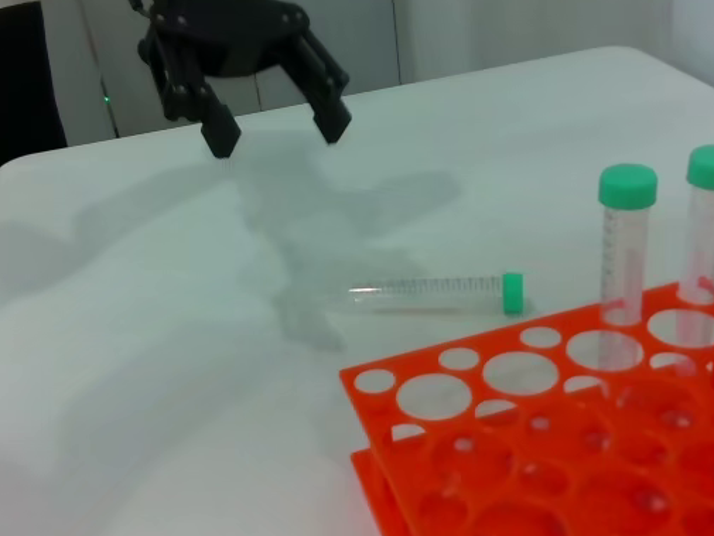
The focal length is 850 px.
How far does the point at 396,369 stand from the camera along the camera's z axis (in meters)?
0.361

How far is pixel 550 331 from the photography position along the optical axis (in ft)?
1.214

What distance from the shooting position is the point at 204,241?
1.971 feet

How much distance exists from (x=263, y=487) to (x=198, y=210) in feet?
0.967

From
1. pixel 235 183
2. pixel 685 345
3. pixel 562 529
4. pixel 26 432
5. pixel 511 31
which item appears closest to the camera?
pixel 562 529

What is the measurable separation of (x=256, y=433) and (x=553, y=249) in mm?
237

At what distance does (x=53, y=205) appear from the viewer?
66.9 centimetres

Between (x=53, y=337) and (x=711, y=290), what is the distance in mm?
365

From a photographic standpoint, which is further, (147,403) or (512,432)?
(147,403)

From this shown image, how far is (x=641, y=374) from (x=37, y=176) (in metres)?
0.552

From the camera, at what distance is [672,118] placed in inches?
28.01

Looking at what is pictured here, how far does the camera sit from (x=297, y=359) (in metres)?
0.476

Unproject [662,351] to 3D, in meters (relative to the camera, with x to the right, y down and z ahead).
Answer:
(0.121, 0.033, 0.347)

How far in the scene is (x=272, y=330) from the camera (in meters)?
0.504

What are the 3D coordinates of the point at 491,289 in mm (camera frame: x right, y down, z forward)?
(81, 13, 520)

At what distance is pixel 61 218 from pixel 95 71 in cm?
102.5

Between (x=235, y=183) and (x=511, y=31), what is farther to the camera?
(x=511, y=31)

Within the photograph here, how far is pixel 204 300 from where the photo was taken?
536mm

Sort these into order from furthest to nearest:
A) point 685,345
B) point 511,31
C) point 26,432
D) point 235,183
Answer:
1. point 511,31
2. point 235,183
3. point 26,432
4. point 685,345

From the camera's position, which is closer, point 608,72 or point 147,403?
point 147,403

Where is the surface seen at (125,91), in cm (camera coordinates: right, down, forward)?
(-43.6, -33.3, 160.2)

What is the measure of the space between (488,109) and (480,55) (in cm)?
54.6

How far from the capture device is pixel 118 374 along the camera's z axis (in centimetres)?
47.8
